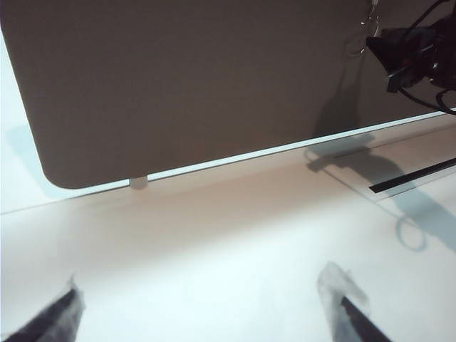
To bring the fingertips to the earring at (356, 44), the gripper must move seven inches to the right, one inch up and sixteen inches forward.
